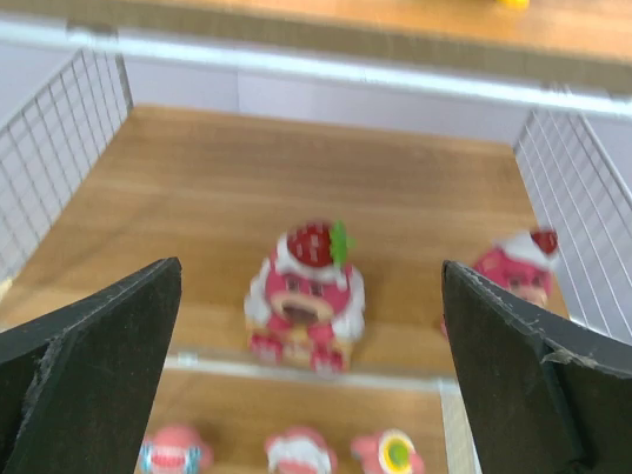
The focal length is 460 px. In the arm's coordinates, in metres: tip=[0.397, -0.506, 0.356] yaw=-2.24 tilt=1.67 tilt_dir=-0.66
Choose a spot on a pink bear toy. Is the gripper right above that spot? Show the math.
Pink bear toy: at (388, 451)
Spot straight below the gripper: (309, 271)
Offset right in the picture ≈ 0.074 m
Offset up in the picture ≈ 0.036 m (measured in the arm's xy plane; from this camera angle, the point appears below the landing spot)
Picture right, in the arm's axes = (cos(yaw), sin(yaw)) = (cos(-2.24), sin(-2.24)) = (-0.620, -0.784)
Picture up, in the arm's axes = (-sin(yaw), cos(yaw)) = (0.784, -0.620)
Move = offset right · picture right + offset up · picture up = 0.074 · (-0.620, -0.784) + 0.036 · (0.784, -0.620) = (-0.018, -0.080) m
Target = tip + move = (0.397, -0.506) + (-0.018, -0.080) = (0.379, -0.586) m
Distance to move = √((-0.018)² + (-0.080)²) = 0.082 m
Lined up (within 0.02 m)? 0.082 ≥ 0.02, so no
